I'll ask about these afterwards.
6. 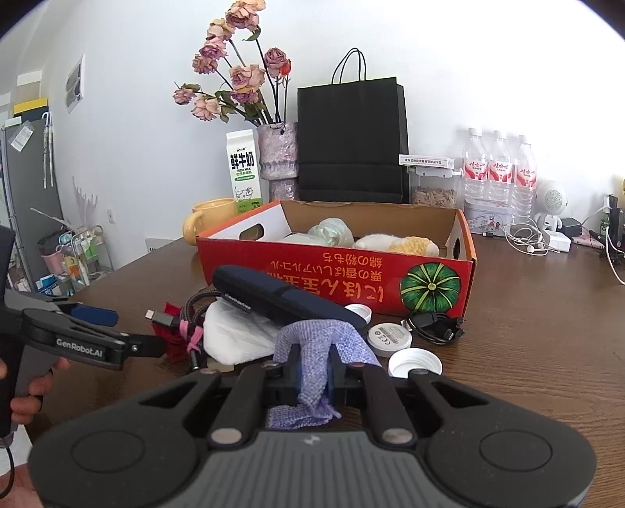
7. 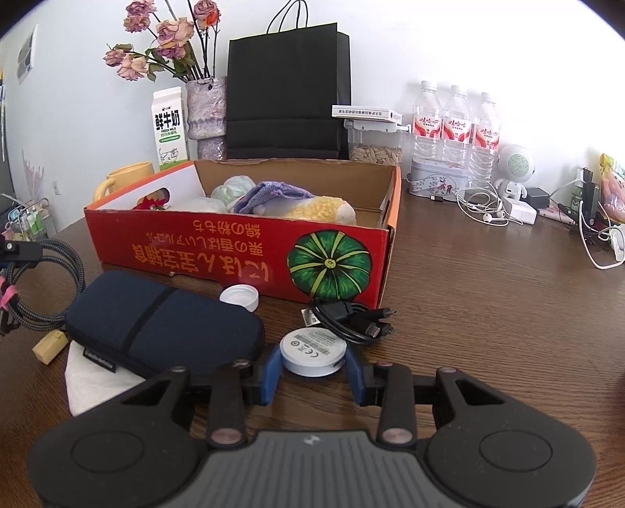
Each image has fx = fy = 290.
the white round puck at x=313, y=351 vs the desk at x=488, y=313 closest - The white round puck.
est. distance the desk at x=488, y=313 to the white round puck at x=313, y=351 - 16.0 centimeters.
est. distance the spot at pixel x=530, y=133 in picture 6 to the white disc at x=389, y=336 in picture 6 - 63.5 centimeters.
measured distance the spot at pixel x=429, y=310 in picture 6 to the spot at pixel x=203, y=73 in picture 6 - 76.3 centimeters.
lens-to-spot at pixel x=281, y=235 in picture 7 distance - 19.2 centimeters.
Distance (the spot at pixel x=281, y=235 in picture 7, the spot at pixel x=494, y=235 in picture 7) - 32.0 centimeters.
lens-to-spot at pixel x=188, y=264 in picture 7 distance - 23.5 centimeters.
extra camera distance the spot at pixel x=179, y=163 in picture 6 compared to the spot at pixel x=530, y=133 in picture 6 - 50.0 centimeters.
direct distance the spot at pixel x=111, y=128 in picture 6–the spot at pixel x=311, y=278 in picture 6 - 153.3 centimeters.
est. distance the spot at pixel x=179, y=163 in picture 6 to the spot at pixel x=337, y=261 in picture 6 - 97.8 centimeters.
